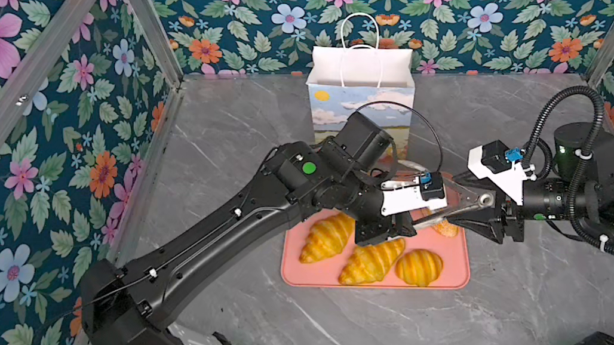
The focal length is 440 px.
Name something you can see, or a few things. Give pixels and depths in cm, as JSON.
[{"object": "round striped bun", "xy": [420, 267], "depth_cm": 84.5}]
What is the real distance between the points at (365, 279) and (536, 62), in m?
0.777
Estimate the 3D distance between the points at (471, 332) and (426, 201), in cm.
37.8
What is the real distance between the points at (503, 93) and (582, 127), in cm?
66.4
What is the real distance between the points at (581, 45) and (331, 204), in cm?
95.4
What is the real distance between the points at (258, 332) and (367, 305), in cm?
21.1
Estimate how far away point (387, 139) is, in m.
0.575
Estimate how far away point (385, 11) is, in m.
1.105
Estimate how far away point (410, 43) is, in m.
1.183
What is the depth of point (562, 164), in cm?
54.6
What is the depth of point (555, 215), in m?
0.570
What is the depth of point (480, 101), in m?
1.183
